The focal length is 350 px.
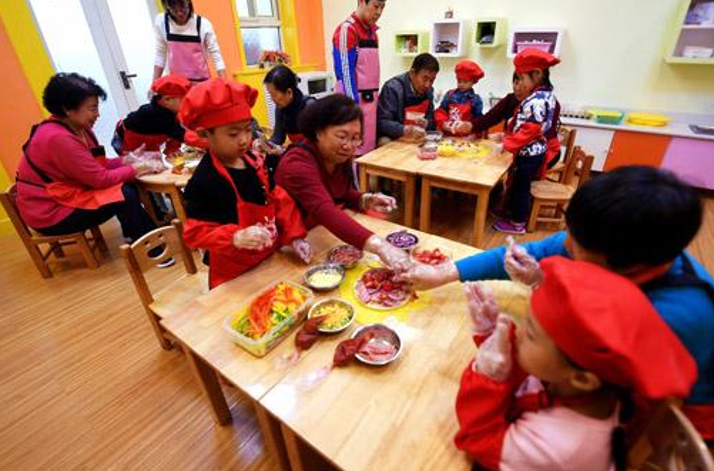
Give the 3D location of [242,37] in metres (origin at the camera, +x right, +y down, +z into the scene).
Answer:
(-1.77, -3.11, 5.50)

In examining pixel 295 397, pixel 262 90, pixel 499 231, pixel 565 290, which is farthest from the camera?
pixel 262 90

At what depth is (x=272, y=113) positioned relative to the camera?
5711mm

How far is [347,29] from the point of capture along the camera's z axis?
3.31 m

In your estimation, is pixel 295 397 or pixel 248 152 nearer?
pixel 295 397

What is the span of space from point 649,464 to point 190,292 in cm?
206

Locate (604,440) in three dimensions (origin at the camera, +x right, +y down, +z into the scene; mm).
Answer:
(523, 432, 705)

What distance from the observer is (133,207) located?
2927 mm

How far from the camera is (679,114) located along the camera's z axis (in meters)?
3.91

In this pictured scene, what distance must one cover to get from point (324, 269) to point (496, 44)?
456 centimetres

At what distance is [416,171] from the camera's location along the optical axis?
2.66m

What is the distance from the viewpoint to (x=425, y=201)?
9.48ft

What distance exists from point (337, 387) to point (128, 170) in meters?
2.68

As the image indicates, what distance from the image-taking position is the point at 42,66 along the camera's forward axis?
11.9 ft

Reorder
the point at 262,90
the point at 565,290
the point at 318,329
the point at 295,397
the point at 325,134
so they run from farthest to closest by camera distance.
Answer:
the point at 262,90 → the point at 325,134 → the point at 318,329 → the point at 295,397 → the point at 565,290

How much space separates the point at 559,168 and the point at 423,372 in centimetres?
344

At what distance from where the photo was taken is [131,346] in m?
2.28

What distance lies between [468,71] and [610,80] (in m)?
2.20

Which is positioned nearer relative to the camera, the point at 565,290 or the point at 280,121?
the point at 565,290

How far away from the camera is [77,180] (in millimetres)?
2698

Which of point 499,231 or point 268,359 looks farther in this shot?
point 499,231

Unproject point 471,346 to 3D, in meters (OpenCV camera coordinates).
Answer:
(0.36, 0.35, 1.07)

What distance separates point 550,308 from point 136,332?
259cm
